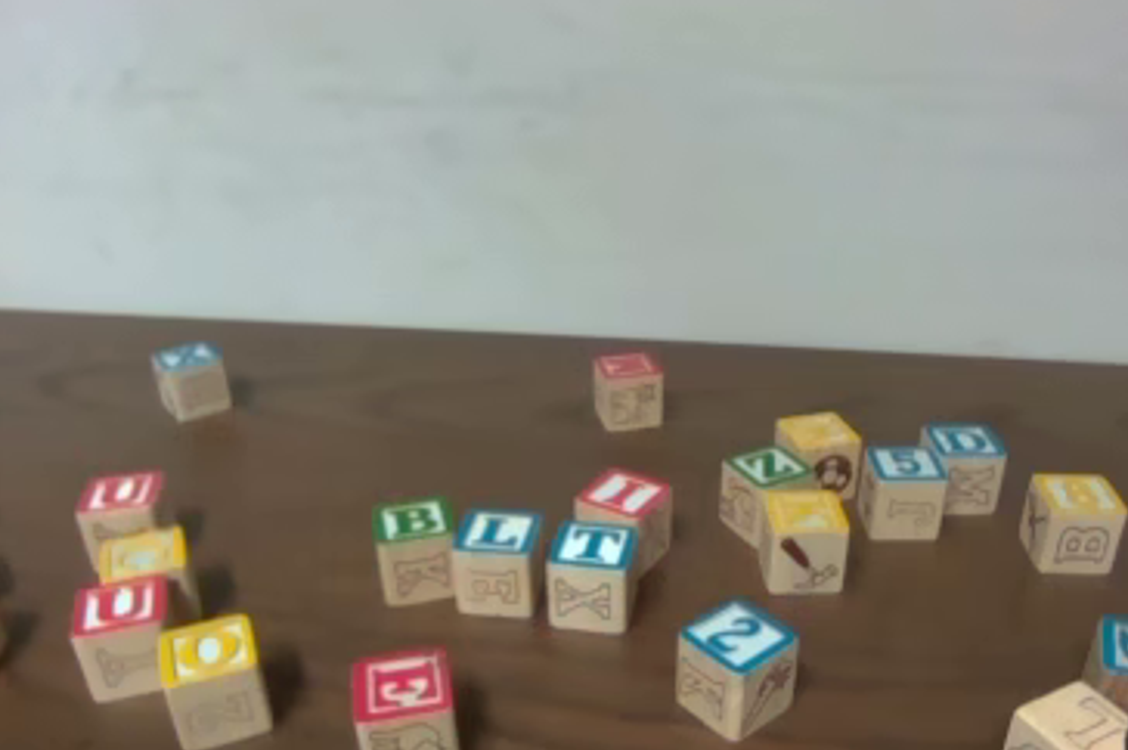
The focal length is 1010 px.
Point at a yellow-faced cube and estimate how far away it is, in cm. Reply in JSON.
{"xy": [1070, 522], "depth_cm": 40.2}
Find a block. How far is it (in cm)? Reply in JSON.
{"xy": [732, 646], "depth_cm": 32.8}
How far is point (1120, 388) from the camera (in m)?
0.56
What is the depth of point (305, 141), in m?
0.60
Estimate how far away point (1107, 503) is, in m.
0.40
